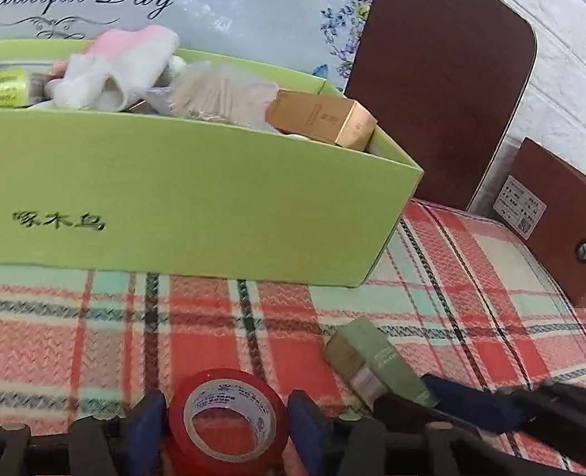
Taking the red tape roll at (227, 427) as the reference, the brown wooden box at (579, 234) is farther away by 224 millimetres.
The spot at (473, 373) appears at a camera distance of 240 millimetres.
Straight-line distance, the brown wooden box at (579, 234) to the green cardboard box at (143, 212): 424 millimetres.
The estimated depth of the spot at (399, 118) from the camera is 375 millimetres.
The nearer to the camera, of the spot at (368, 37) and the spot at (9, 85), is the spot at (9, 85).
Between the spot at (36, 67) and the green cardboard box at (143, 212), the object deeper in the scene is the spot at (36, 67).
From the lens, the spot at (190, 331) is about 187 millimetres away.
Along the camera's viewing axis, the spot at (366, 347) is 192 millimetres out.
